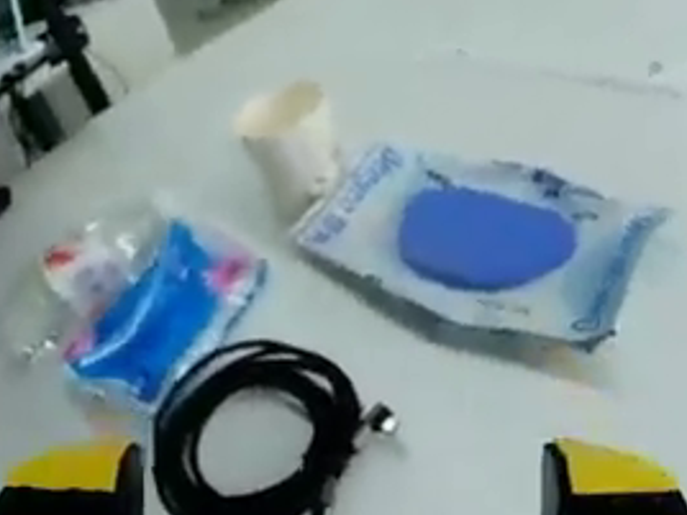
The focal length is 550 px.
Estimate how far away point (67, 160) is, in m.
0.681
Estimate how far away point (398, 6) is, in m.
0.712
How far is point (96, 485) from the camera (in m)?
0.079
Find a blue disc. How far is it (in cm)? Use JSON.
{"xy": [462, 239], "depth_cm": 29.8}
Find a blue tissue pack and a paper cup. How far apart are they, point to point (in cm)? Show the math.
Blue tissue pack: pixel (519, 252), depth ≈ 27.7 cm
Paper cup: pixel (308, 170), depth ≈ 35.3 cm
Difference in the image plane ≈ 12.4 cm
Depth difference = 35.3 − 27.7 = 7.6 cm
Total distance = √(difference in the image plane² + depth difference²) = √(12.4² + 7.6²) = 14.5 cm
